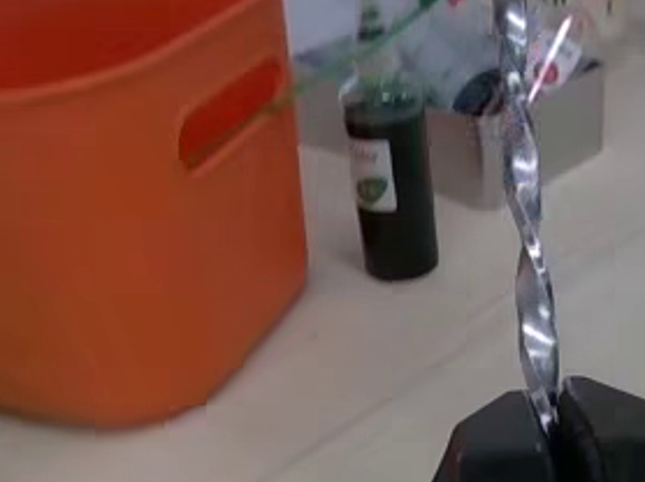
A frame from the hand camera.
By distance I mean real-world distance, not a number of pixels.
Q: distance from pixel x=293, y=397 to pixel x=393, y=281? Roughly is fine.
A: About 9 cm.
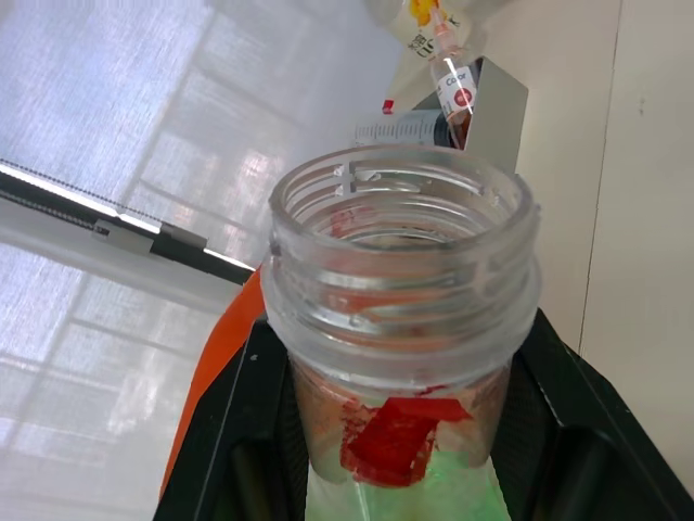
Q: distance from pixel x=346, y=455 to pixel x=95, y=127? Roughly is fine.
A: About 70 cm.
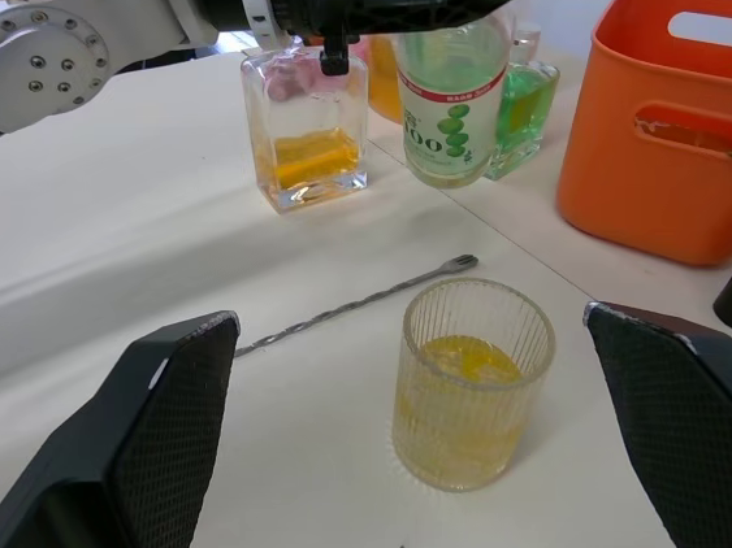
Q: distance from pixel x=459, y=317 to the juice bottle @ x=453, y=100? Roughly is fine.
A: About 14 cm.
